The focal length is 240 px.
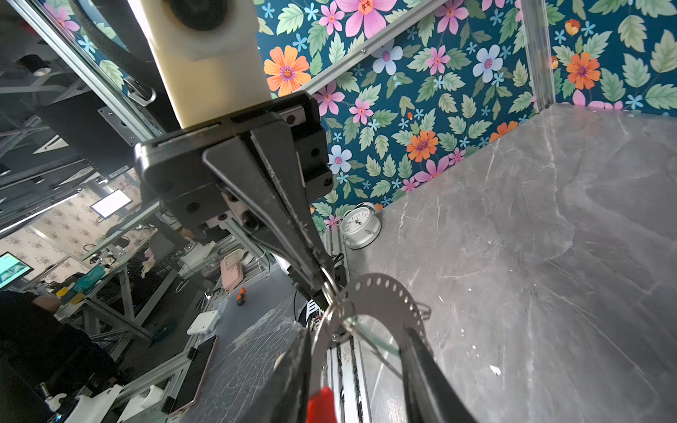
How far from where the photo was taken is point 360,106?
2.274 ft

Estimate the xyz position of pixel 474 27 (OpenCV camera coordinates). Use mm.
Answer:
(321, -448, 643)

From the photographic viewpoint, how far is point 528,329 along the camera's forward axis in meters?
0.329

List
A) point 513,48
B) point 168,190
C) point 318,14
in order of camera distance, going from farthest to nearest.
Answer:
point 513,48 → point 318,14 → point 168,190

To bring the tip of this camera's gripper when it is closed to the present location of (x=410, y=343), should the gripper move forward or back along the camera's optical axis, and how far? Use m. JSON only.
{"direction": "back", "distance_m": 0.021}

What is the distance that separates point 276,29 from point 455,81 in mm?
505

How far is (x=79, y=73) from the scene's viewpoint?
0.542 meters

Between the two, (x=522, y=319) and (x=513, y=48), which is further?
(x=513, y=48)

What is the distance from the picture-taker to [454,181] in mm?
661

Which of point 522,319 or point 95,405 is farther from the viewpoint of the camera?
point 95,405

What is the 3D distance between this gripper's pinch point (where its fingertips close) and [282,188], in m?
0.070

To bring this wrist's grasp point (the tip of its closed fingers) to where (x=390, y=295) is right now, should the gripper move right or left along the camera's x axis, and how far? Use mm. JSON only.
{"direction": "right", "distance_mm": 20}

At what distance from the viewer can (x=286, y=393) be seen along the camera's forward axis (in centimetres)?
6.2

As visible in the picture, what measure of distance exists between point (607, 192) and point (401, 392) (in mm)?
465

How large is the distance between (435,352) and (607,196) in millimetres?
386

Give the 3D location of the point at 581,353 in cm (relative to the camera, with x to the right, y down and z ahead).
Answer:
(27.2, 17.0, 28.6)

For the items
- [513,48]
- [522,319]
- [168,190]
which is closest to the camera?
[168,190]

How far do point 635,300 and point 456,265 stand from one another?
0.745 ft

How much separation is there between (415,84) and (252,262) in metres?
0.829

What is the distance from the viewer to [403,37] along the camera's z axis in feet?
2.077

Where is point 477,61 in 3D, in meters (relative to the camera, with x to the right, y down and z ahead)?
(0.349, -0.382, 0.681)

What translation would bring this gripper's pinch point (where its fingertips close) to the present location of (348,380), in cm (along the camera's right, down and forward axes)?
(-1.1, 23.3, 31.3)

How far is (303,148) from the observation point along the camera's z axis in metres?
0.162

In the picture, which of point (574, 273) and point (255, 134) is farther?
point (574, 273)

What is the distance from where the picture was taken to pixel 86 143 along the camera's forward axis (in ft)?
2.146

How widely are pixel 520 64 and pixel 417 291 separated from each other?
69.5 centimetres

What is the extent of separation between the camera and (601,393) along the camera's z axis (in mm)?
255
